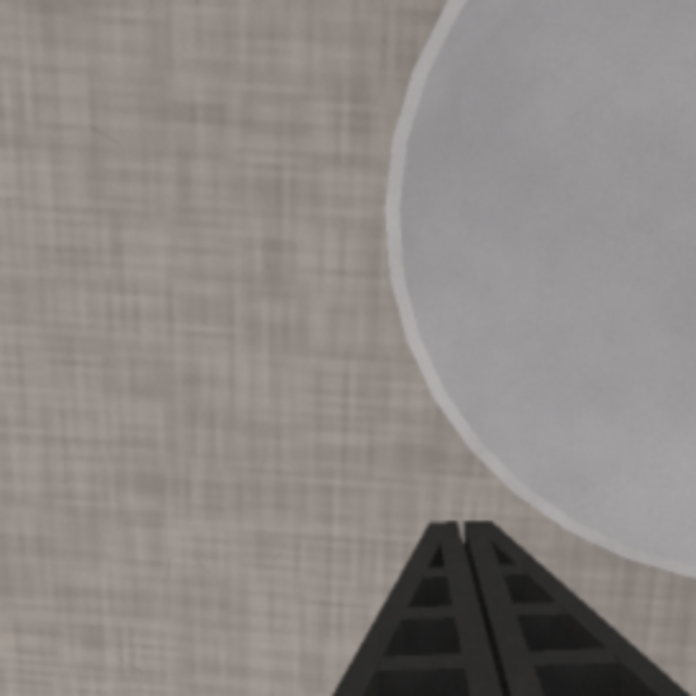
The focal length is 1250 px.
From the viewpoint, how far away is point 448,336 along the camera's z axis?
0.921 feet

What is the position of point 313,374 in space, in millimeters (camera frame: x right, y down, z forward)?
(-9, 7, 332)

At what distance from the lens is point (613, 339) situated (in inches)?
12.11

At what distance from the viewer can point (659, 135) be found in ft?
0.958

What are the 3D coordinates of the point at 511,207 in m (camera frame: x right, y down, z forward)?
(0.039, -0.033, 0.292)

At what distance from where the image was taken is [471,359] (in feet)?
0.939

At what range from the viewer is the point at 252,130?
30.7 centimetres

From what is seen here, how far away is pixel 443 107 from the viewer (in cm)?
26.2

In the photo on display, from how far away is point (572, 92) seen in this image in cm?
28.7

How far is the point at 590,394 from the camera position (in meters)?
0.303

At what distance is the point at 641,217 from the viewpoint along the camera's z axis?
11.82 inches

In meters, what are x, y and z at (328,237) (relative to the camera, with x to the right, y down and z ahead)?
(-0.005, -0.028, 0.316)
